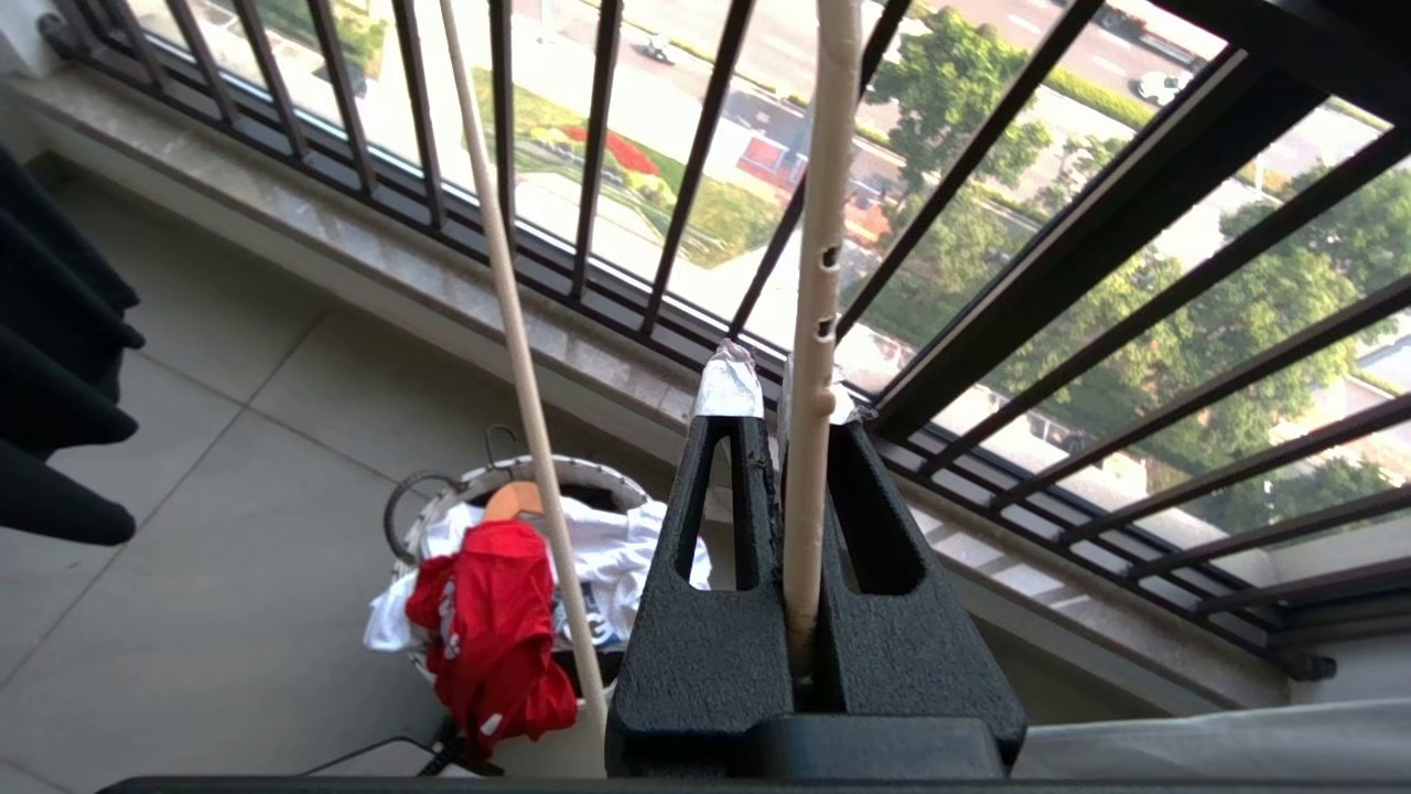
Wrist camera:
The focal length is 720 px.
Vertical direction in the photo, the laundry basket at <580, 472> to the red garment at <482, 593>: down.
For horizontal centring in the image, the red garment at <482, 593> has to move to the right.
